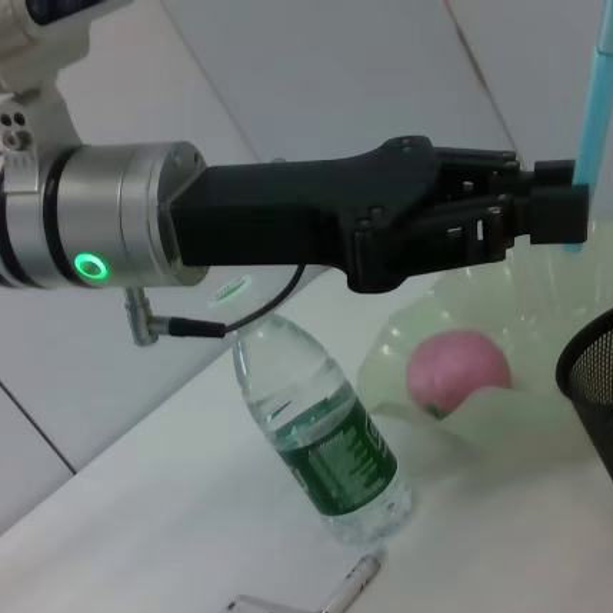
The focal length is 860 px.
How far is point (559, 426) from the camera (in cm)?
52.3
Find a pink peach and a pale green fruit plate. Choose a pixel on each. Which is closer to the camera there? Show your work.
Pink peach: pixel (457, 369), depth ~ 55.2 cm
Pale green fruit plate: pixel (575, 300), depth ~ 62.0 cm
Compare the depths: 55.2 < 62.0
Closer: pink peach
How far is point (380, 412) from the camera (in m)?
0.557
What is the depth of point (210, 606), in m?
0.574
